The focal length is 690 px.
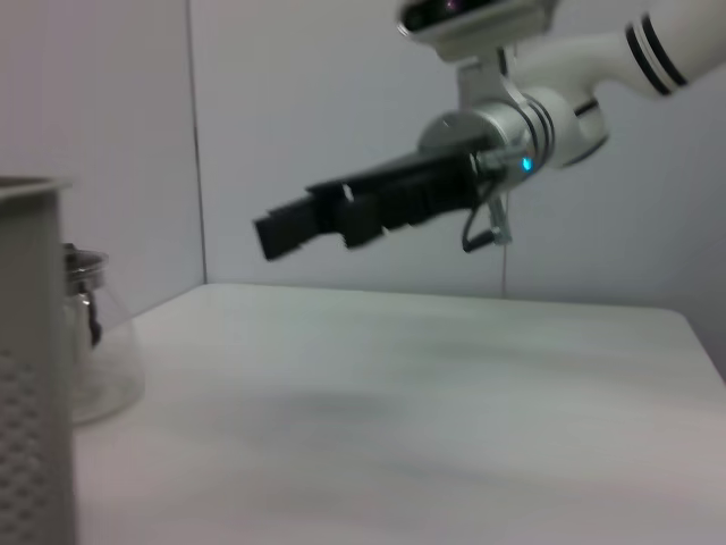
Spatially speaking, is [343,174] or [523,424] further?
[343,174]

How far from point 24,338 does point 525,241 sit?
65.2 cm

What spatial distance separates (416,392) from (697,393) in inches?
8.70

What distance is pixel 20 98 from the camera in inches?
23.85

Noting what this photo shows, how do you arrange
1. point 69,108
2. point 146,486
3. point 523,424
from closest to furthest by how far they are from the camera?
point 146,486, point 523,424, point 69,108

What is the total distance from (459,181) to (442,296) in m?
0.494

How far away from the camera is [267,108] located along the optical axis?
85.4 centimetres

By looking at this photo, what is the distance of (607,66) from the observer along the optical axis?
1.531 feet

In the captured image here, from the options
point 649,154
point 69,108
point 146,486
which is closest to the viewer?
point 146,486

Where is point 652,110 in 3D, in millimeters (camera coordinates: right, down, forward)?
(328, -185, 770)

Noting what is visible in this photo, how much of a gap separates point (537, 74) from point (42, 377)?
0.363 meters

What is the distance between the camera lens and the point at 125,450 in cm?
47.5

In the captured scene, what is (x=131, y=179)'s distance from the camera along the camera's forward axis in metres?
0.761

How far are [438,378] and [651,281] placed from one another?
367 mm

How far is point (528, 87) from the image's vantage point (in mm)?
469

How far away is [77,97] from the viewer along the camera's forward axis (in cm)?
67.4

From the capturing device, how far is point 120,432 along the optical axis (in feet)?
1.642

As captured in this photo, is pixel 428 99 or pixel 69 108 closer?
pixel 69 108

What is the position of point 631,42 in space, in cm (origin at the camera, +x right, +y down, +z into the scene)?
(18.0, -15.4, 45.7)

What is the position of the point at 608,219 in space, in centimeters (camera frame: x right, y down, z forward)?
(29.4, -6.8, 80.8)

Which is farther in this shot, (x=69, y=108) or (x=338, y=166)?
(x=338, y=166)

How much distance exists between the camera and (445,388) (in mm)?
565

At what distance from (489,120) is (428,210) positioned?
8.5 cm
